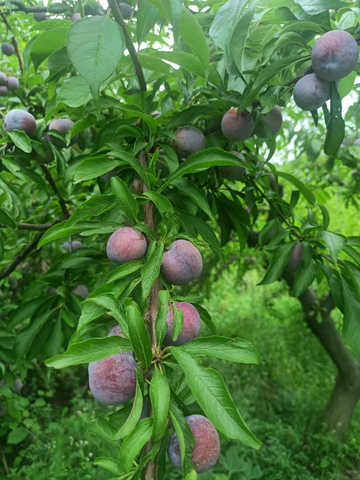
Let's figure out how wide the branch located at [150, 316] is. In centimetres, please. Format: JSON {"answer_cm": 0.8}
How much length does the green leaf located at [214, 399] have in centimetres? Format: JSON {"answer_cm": 9.1}
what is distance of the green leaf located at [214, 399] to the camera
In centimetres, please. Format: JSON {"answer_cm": 38.4}
